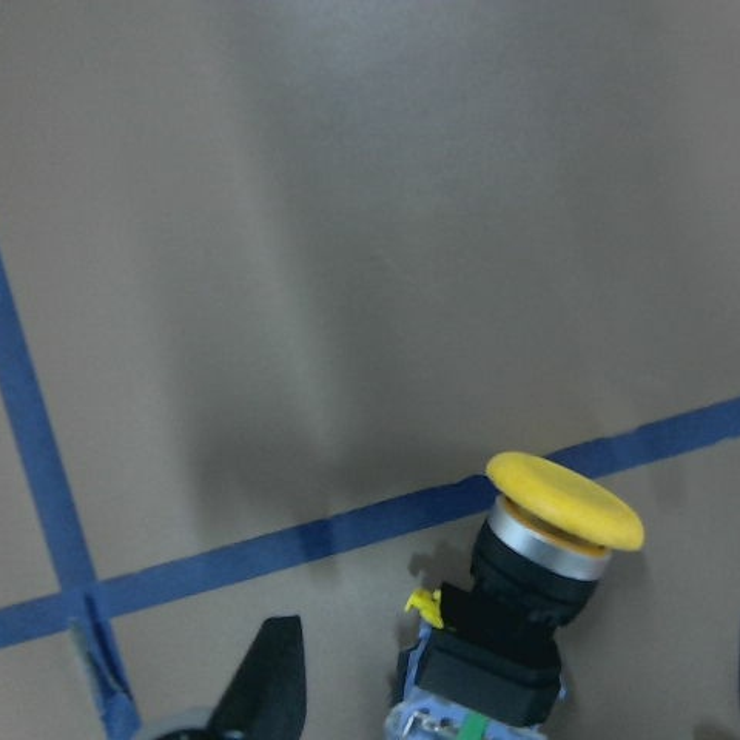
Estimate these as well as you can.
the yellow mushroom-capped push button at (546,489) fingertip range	3.3cm
